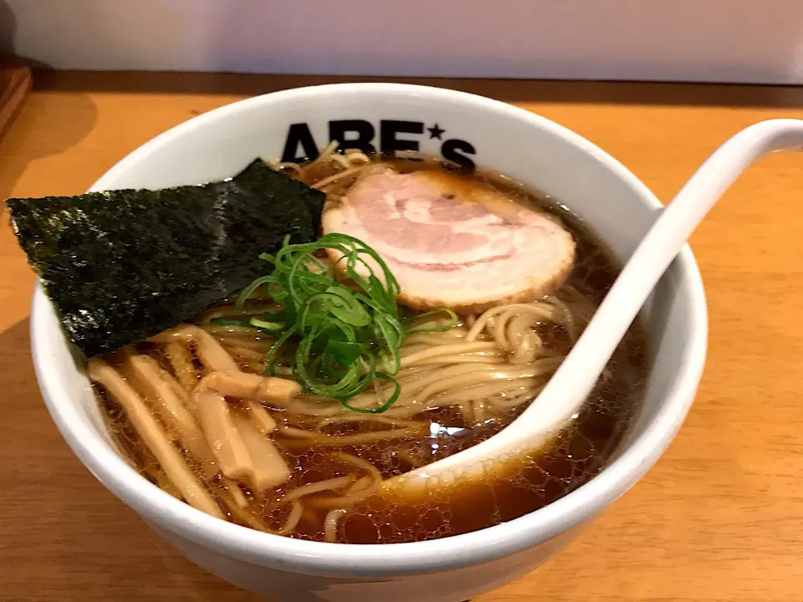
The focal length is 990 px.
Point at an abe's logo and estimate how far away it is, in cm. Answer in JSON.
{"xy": [369, 141], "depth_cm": 37.8}
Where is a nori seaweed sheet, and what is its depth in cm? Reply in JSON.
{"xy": [159, 250], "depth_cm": 31.6}
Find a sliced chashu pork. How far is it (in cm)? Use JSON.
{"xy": [453, 241], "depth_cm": 36.0}
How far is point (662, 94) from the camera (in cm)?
48.7
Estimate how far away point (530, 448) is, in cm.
29.3
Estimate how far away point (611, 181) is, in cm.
33.5
